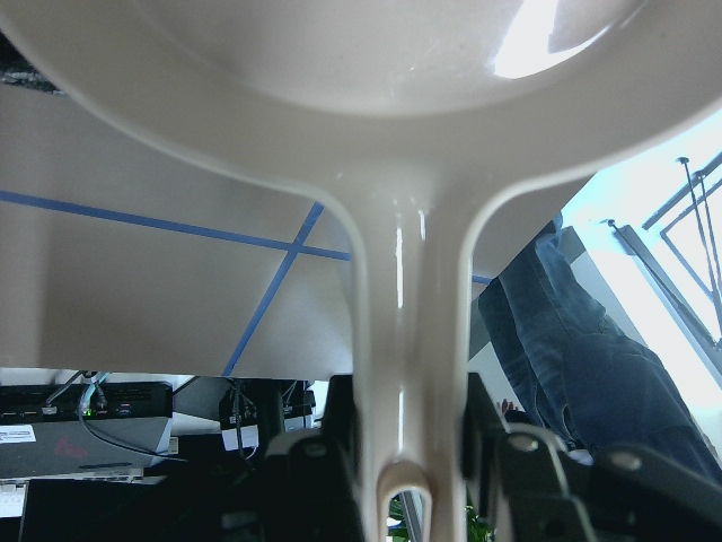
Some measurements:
### I need to know if point (97, 70) is closer than 270 mm to the camera. True or false?
true

### which is nearer, point (248, 143) or point (540, 216)
point (248, 143)

### Could you estimate how far point (140, 119) is from the camera?
130 mm

### Is point (238, 190) nearer to the camera than point (334, 462), or the other way round?
point (334, 462)

